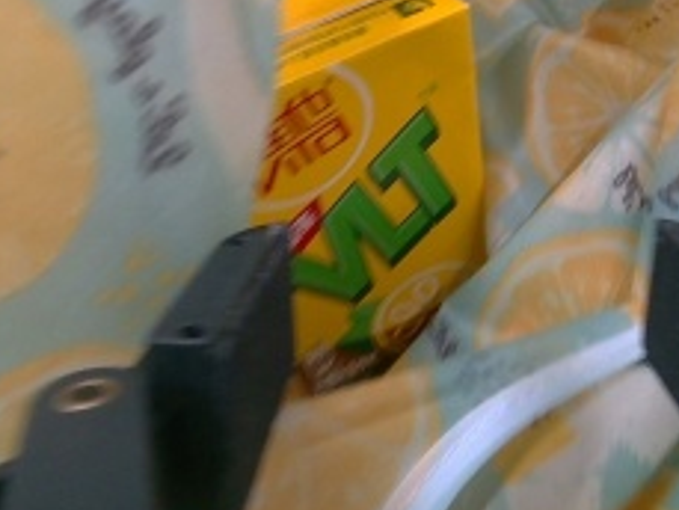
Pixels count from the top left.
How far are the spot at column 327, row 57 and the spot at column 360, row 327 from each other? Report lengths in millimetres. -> 81 mm
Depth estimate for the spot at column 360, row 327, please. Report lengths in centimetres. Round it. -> 18 cm
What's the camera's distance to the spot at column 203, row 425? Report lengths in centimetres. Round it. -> 7 cm
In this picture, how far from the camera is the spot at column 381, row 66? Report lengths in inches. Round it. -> 5 in
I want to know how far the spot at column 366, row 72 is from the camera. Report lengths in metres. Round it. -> 0.13 m
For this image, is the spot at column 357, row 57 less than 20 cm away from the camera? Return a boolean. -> True
